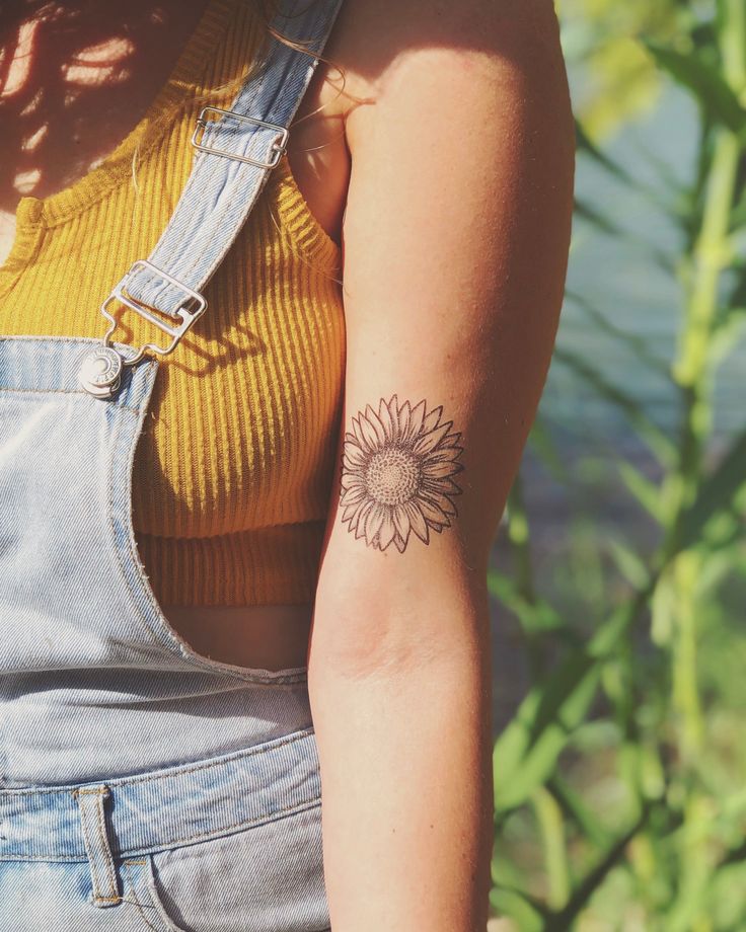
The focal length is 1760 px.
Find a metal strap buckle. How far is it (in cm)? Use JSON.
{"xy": [150, 315], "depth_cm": 82.2}
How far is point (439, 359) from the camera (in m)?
0.819
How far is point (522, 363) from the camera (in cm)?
84.4
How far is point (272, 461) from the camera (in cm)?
84.4
